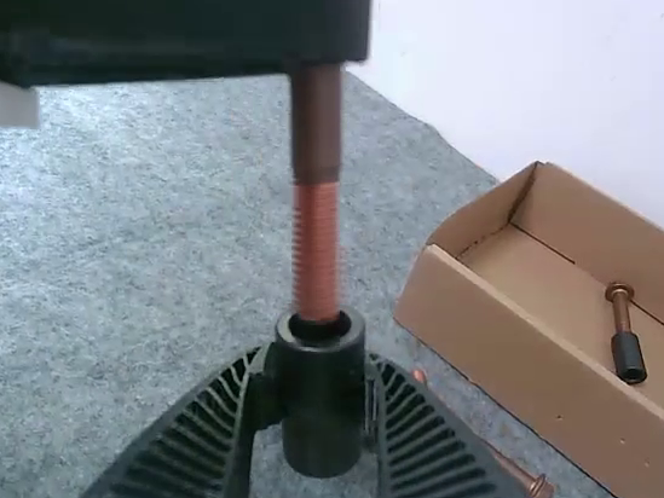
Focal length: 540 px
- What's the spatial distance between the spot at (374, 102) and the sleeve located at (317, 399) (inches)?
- 19.6 in.
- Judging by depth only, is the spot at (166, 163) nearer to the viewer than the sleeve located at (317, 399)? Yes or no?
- No.
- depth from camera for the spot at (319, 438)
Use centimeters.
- 12.6 cm.
